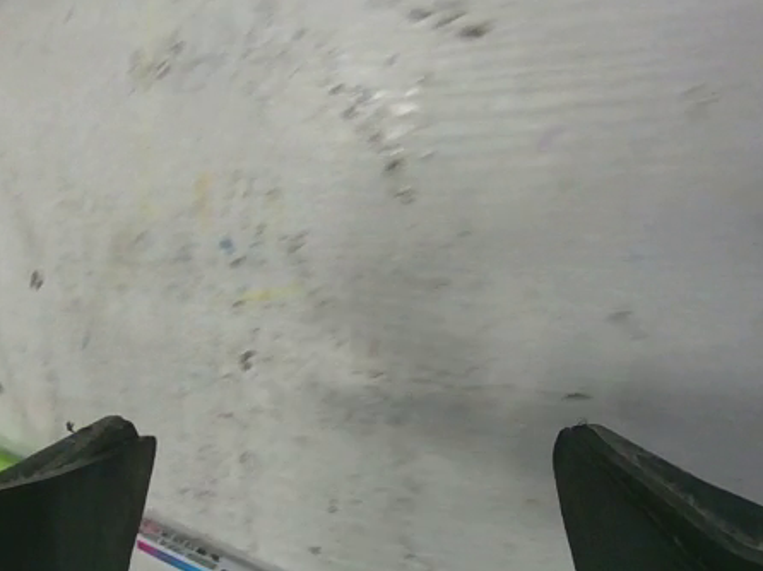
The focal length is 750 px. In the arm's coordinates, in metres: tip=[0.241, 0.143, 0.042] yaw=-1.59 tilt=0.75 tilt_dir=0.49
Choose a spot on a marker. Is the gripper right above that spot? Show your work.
Marker: pixel (216, 565)
Going straight down, the gripper lands at: (415, 381)
Error right in the image ≈ -0.062 m
Error up in the image ≈ -0.065 m
Image right, in the arm's axes = (cos(yaw), sin(yaw)) = (cos(-1.59), sin(-1.59)) = (-0.019, -1.000)
Image up, in the arm's axes = (-sin(yaw), cos(yaw)) = (1.000, -0.019)
Move = error right × image right + error up × image up = -0.062 × (-0.019, -1.000) + (-0.065) × (1.000, -0.019) = (-0.064, 0.063) m
New position = tip + move = (0.241, 0.143) + (-0.064, 0.063) = (0.177, 0.206) m
Length of the move = √((-0.064)² + 0.063²) = 0.090 m
Lined up (within 0.02 m)? 0.090 ≥ 0.02, so no
